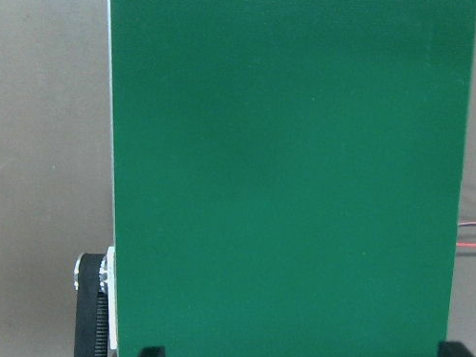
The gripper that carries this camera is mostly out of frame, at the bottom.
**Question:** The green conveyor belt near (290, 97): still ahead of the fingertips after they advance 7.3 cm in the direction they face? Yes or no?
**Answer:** no

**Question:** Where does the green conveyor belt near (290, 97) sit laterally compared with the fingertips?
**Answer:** left by 0.2 cm

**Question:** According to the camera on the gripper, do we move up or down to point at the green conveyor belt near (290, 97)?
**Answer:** up

